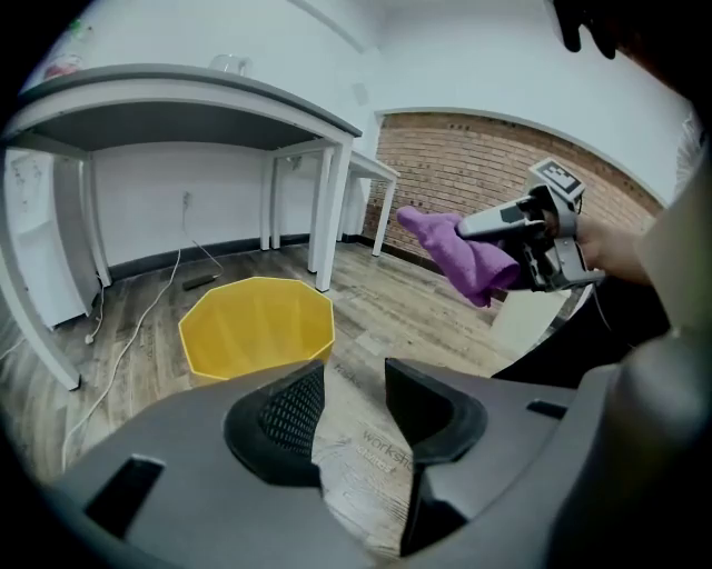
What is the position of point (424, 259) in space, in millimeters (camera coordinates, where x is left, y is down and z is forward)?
(-627, -198, 1483)

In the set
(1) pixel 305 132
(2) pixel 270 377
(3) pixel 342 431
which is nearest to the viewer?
(2) pixel 270 377

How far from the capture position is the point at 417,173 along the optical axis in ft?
4.338

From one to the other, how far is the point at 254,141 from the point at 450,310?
1453mm

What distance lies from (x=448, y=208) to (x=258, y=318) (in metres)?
1.523

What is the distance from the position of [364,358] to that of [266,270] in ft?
2.483

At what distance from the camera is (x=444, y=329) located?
728 mm

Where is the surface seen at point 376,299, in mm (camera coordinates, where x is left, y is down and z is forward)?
(-105, 98, 871)

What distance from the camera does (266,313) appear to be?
0.326 m

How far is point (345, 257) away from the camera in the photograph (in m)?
1.378

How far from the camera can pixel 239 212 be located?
958 mm

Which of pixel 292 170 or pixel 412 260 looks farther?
pixel 412 260

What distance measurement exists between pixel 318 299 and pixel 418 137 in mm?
1740

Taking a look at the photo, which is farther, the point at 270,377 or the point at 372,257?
the point at 372,257

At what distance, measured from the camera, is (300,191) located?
4.029ft

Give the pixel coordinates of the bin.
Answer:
(257, 329)

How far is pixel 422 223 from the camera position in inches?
7.26

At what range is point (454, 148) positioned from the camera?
3.482 feet
